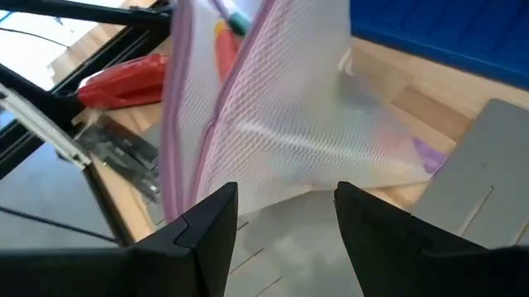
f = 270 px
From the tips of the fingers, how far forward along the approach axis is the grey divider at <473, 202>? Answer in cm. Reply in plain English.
The remaining forward travel before the fingers are even with the grey divider at <473, 202> is 10.6 cm.
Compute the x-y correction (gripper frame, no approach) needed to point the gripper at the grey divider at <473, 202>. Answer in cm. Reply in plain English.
To line the gripper up with the grey divider at <473, 202> in its own frame, it should move 17.3 cm right and 7.0 cm down.
